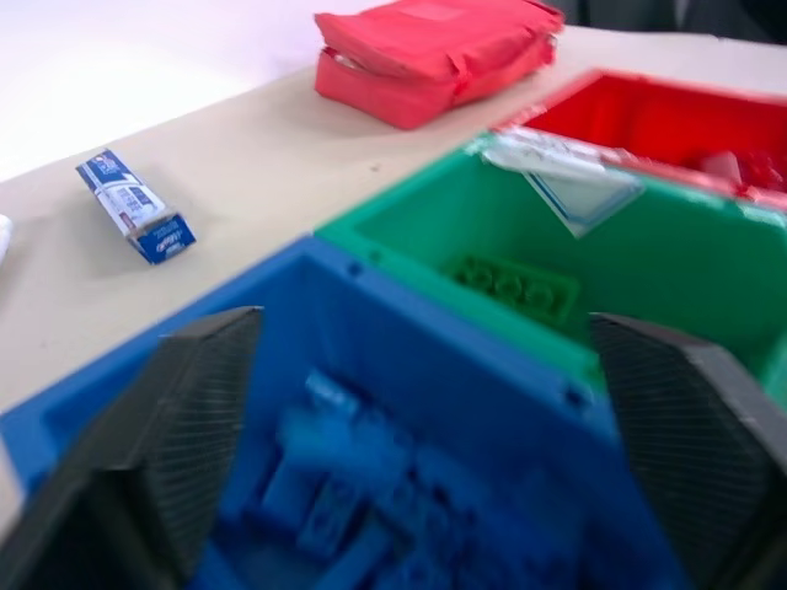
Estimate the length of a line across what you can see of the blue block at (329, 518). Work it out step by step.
True size ≈ 1.5 cm
Endpoints: (312, 510), (347, 527)
Apparent size = √((347 - 312)² + (527 - 510)²) = 39 px
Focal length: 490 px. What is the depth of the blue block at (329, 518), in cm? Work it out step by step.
Distance from the camera = focal length · true size / apparent size = 490 · 1.5 / 39 = 18.8 cm
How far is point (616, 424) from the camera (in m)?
0.09
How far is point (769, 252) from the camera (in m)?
0.18
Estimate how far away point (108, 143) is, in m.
0.51
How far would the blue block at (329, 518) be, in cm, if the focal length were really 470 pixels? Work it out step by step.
Distance from the camera = focal length · true size / apparent size = 470 · 1.5 / 39 = 18.1 cm
